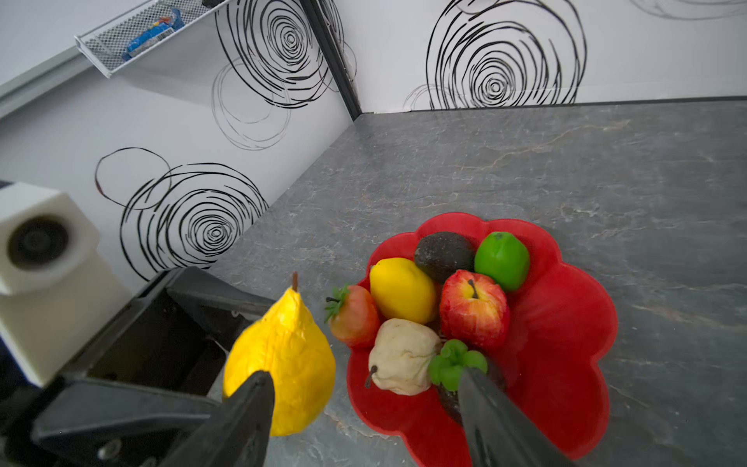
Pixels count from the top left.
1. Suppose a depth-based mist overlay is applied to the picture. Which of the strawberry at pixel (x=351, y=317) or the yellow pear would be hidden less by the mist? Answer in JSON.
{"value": "the yellow pear"}
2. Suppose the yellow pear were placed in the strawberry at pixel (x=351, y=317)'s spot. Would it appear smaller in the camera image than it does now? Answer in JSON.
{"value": "yes"}
